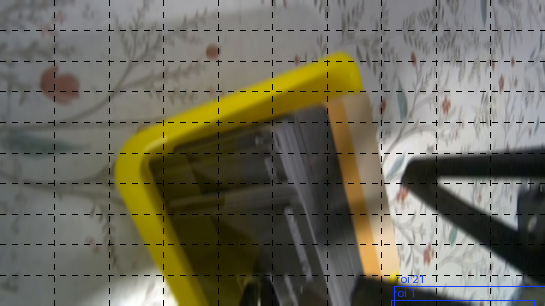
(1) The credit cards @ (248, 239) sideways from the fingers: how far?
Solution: Left: 2 mm.
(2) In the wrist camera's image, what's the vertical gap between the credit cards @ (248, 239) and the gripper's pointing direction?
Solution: Up: 22 mm.
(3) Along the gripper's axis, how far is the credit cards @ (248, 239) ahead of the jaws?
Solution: 5 mm.
